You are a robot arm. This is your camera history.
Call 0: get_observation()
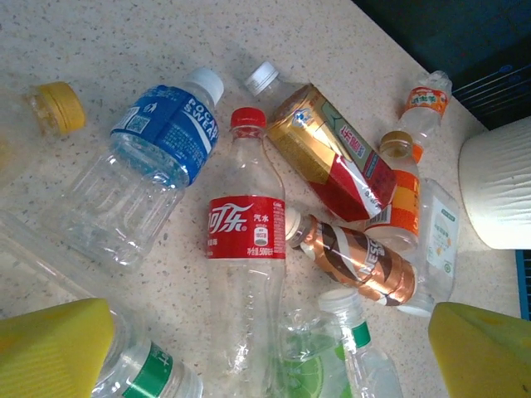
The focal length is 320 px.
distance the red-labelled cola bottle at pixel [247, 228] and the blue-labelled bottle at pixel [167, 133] About 0.084 metres, straight-line.
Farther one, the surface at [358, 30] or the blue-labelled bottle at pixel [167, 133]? The surface at [358, 30] sits farther back.
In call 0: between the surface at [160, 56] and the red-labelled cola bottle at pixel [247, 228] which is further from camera The more distant is the surface at [160, 56].
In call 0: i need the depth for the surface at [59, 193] Close to 0.217 metres.
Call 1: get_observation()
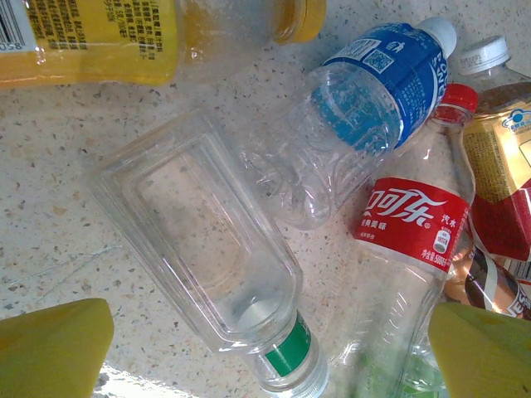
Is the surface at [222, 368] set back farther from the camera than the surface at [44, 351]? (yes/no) yes
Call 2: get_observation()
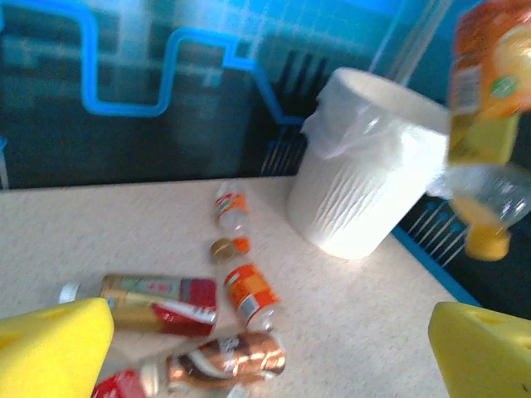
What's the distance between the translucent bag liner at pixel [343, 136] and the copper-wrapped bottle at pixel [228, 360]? ~0.359 metres
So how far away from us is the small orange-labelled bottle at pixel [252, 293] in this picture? About 0.438 metres from the camera.
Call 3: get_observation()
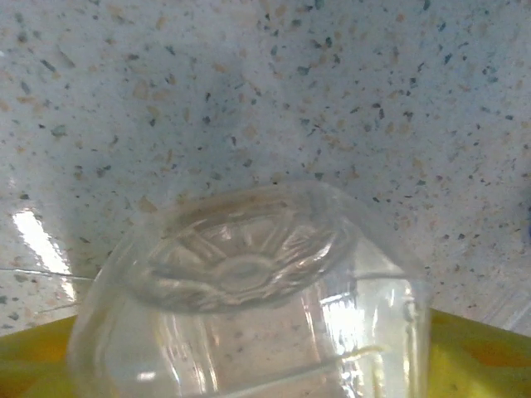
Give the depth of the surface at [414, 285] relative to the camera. It's roughly 0.120 metres from the lens.
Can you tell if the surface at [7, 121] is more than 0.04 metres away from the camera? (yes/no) yes
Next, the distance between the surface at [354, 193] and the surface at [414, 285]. Best guess: 0.047 metres.
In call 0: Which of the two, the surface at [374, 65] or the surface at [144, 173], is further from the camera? That's the surface at [374, 65].
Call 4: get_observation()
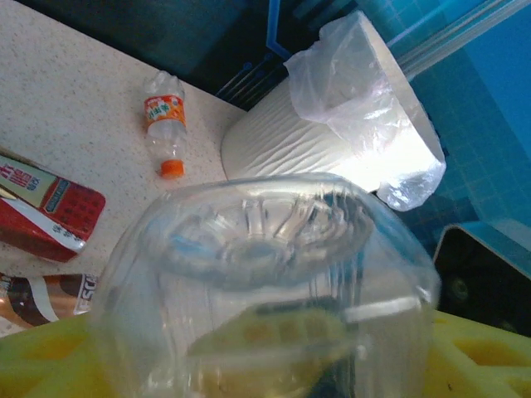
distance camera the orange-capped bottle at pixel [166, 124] It's roughly 0.438 metres from the lens.
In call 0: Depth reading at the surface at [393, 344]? Its depth is about 0.386 metres.
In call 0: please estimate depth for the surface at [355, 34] Roughly 0.459 metres from the viewpoint.
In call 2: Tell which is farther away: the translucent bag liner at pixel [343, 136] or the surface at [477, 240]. The translucent bag liner at pixel [343, 136] lies farther out.
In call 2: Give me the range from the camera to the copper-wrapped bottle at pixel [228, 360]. Roughly 0.360 metres from the viewpoint.
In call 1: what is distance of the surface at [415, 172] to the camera It's roughly 0.206 metres from the lens.
